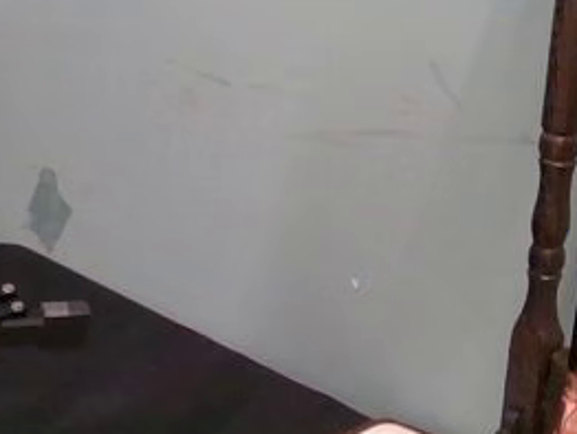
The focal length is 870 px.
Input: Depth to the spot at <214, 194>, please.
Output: 0.589 m.
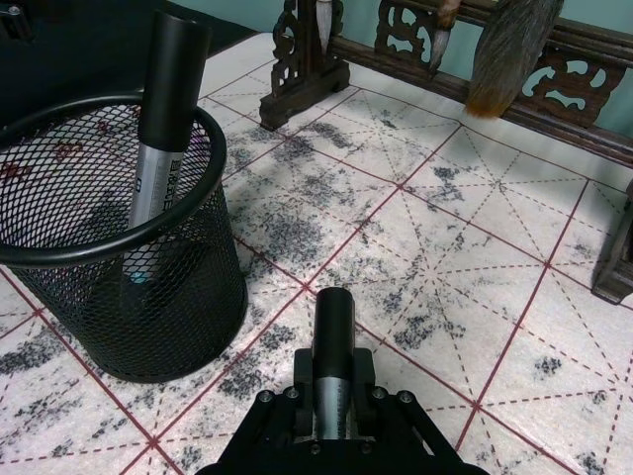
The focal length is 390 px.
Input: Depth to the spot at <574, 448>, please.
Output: 0.162 m.
